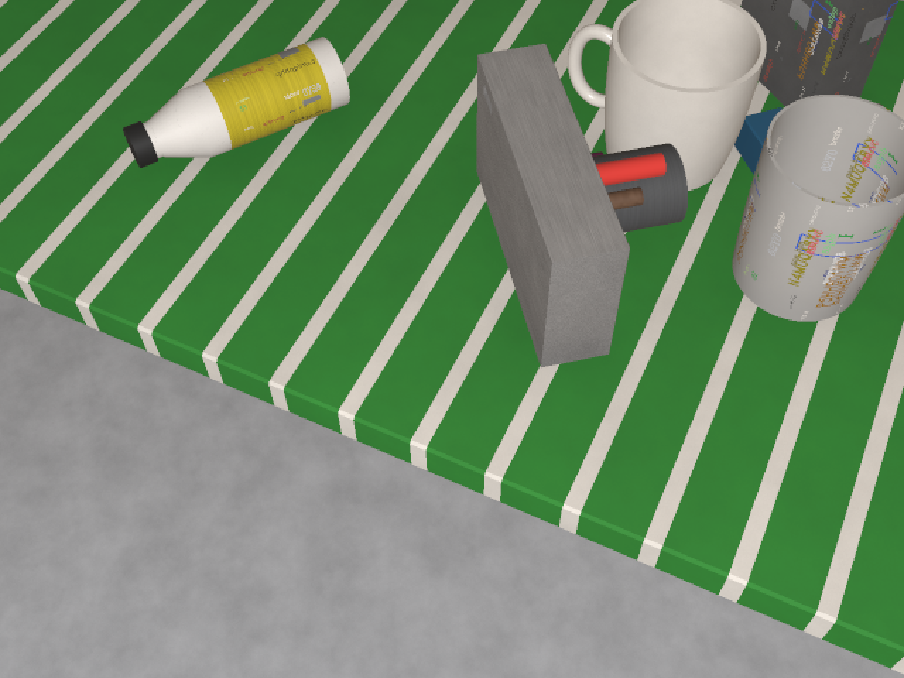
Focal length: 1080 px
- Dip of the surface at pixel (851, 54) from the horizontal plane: 90°
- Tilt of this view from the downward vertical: 34°
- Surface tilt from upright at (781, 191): 0°
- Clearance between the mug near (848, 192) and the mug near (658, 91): 1.6 inches
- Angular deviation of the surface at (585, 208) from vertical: 90°
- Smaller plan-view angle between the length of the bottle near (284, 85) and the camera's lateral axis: 29°
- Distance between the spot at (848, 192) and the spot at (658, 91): 5.6 inches
